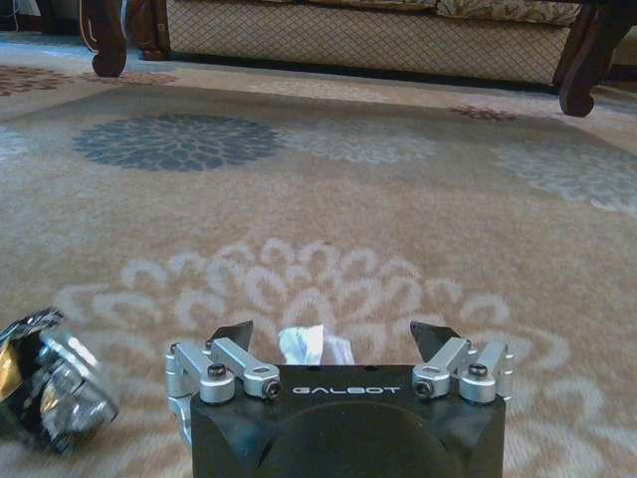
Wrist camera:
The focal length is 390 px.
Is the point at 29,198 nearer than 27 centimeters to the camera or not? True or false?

false

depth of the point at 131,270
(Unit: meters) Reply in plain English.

The point at 131,270 lies at roughly 0.359 meters from the camera.

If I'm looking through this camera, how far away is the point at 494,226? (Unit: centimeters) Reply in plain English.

The distance between the lens and the point at 494,226 is 49.2 centimeters.

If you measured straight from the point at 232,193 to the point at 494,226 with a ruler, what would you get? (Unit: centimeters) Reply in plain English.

The point at 232,193 and the point at 494,226 are 34.2 centimeters apart.

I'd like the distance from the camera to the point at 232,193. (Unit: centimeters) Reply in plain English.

The camera sees the point at 232,193 at a depth of 52.6 centimeters.

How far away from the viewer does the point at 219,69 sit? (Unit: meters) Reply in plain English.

The range from the camera to the point at 219,69 is 1.594 meters.

